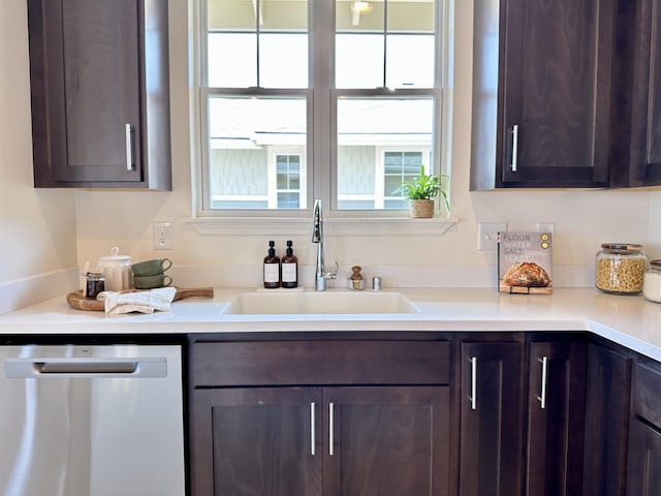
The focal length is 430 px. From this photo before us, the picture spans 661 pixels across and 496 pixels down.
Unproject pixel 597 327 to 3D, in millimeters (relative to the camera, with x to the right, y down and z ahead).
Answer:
(823, 243, 1311)

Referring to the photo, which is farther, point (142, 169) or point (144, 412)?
point (142, 169)

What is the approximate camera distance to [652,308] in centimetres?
152

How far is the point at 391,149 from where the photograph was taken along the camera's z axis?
2.03 meters

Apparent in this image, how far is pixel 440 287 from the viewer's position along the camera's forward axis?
194 cm

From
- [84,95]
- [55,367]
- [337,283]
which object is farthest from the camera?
[337,283]

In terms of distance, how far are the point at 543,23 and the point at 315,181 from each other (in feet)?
3.61

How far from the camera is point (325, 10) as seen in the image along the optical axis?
1.95m

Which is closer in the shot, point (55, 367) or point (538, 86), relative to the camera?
point (55, 367)

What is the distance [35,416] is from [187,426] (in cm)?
47

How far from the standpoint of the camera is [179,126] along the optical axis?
190cm

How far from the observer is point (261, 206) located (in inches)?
80.3

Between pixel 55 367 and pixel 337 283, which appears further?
pixel 337 283

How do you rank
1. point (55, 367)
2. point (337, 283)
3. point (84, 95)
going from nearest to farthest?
point (55, 367), point (84, 95), point (337, 283)

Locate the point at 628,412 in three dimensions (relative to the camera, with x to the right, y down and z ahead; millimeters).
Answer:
(849, 469, 1212)

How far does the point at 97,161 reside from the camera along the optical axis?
1.60 meters

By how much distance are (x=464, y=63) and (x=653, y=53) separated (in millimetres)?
692

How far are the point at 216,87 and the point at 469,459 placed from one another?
1.84m

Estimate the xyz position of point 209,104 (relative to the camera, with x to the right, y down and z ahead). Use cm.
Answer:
(-57, -67, 200)

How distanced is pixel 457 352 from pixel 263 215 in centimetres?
109

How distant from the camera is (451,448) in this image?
4.54ft

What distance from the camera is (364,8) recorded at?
6.54 feet

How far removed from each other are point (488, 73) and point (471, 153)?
34 cm
